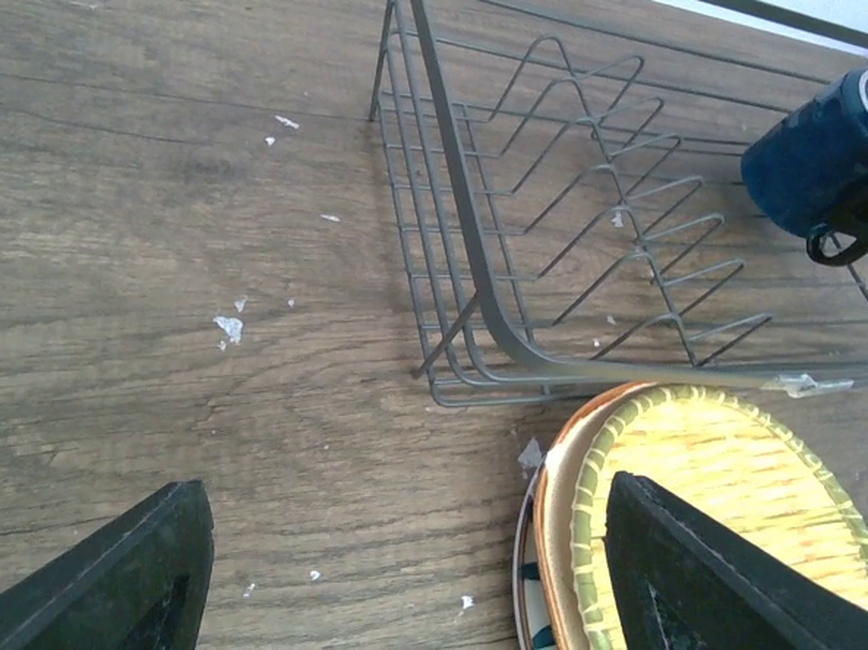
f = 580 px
Input: Where would you grab the yellow woven plate @ column 703, row 444, its right or left side, to pull it in toward the middle of the image?
Output: Left
Input: To get the yellow woven plate @ column 703, row 444 out of the picture by the shortest sideways route, do I slide it right or left?
Output: Right
